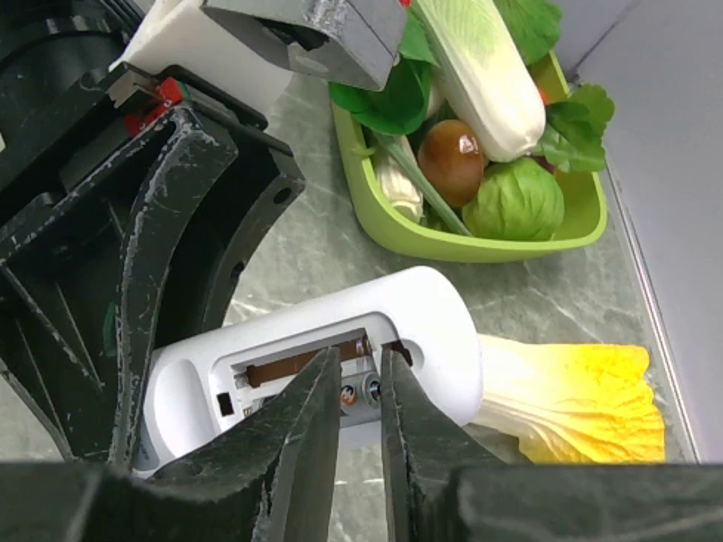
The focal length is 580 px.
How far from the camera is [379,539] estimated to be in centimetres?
44.4

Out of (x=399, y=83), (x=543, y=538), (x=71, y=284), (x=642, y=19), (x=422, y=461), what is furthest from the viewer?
(x=642, y=19)

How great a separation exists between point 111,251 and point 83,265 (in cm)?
1.1

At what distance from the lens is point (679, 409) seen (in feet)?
2.087

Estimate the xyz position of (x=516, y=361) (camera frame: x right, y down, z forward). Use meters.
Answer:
(0.129, 0.075, 0.476)

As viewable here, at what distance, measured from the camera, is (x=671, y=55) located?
0.701 metres

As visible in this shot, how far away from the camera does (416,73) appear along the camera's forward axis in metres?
0.468

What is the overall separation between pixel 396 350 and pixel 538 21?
23.47 inches

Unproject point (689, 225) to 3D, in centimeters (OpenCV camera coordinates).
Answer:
(38.3, -5.4, 66.5)

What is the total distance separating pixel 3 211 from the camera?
0.177 meters

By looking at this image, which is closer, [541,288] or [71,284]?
[71,284]

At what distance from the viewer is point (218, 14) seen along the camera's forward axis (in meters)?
0.151

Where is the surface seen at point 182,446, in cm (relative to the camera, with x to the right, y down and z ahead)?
(-5.5, 5.4, 17.7)

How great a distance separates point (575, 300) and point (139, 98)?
22.43 inches

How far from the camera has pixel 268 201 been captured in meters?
0.199

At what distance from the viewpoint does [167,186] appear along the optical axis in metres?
0.161

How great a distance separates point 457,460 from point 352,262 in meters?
0.468

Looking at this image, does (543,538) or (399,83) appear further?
(399,83)

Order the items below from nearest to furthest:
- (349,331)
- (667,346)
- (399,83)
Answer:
(349,331), (399,83), (667,346)

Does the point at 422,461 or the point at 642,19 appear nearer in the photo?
the point at 422,461

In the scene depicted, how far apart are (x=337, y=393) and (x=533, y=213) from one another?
439 millimetres

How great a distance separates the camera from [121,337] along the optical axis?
6.72 inches

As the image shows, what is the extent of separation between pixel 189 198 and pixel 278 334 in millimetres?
47
